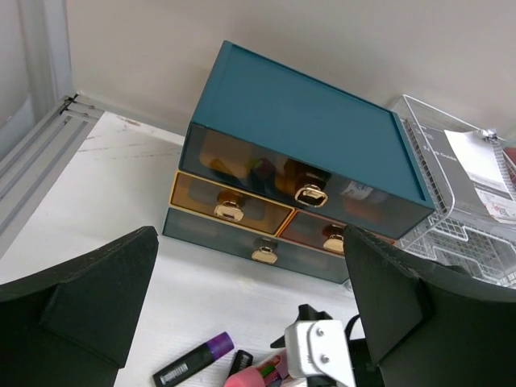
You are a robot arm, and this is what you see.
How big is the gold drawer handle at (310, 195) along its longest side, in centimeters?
About 3.8 cm, I think.
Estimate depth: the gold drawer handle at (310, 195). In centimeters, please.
Close to 38.5 cm.
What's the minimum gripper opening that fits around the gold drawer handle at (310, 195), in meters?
0.027 m, roughly.
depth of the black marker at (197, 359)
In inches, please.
15.5 in or so.
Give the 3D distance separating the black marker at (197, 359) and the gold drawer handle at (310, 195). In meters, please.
Approximately 0.249 m.
